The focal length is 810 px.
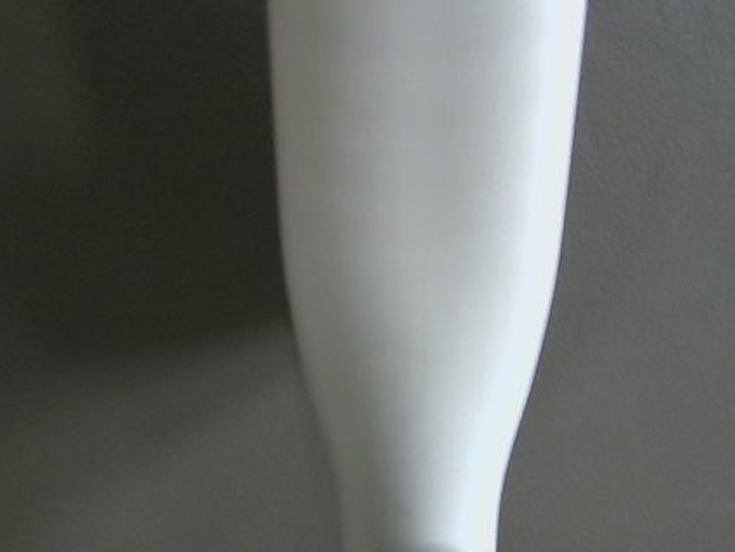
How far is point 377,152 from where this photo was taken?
0.101m

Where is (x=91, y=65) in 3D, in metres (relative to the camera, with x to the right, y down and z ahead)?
(-0.055, -0.042, 0.157)

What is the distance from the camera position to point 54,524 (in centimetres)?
19.4

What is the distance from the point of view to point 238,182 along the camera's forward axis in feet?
0.546

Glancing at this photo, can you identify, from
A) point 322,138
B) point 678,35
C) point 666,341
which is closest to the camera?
point 322,138

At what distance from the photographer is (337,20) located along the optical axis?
98 millimetres

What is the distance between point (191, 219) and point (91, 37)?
0.041 m

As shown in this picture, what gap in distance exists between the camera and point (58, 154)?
163 mm

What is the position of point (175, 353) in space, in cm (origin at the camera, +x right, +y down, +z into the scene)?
(-4.3, 1.7, 17.9)

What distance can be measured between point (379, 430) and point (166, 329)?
8.2 centimetres

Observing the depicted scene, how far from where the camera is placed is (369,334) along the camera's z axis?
10.7 cm

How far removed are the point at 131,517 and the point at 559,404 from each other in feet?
0.340

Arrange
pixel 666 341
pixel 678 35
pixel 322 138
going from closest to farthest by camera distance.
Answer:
pixel 322 138 < pixel 678 35 < pixel 666 341

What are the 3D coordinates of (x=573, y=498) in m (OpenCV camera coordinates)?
(0.049, 0.052, 0.197)

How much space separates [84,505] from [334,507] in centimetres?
5.9

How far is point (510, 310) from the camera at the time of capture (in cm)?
10.9

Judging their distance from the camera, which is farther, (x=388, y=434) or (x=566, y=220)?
(x=566, y=220)

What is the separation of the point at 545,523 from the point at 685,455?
36 mm

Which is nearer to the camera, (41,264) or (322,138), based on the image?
(322,138)

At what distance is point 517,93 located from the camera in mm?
102

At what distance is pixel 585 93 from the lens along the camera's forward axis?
163 mm

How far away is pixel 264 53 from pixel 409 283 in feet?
0.243

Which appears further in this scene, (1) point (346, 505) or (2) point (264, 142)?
(2) point (264, 142)
